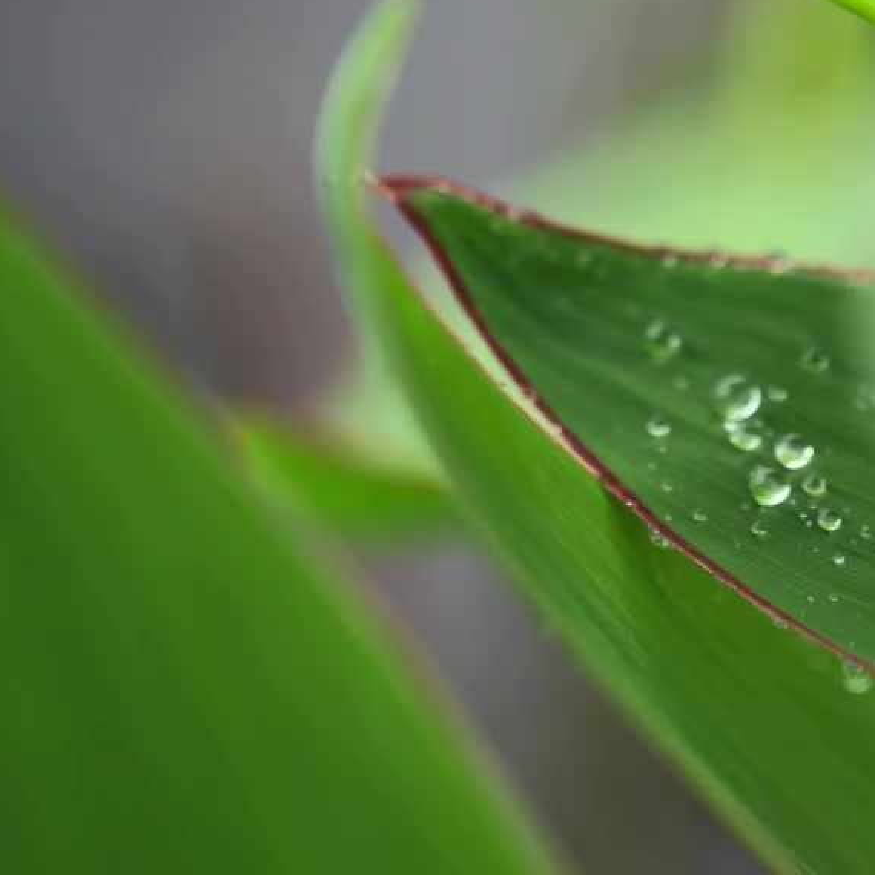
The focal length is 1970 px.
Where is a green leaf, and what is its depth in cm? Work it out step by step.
Location: (338, 484)
Edge pixels: (231, 436), (441, 525)
Span in the image = √((441 − 231)² + (525 − 436)²) = 228 px
Real span ≈ 1.4 cm
Distance from the camera = focal length × real span / span in the image = 1970 × 1.4 / 228 = 12.1 cm
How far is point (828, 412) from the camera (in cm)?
7.4
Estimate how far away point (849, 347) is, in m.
0.074
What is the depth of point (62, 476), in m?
0.089
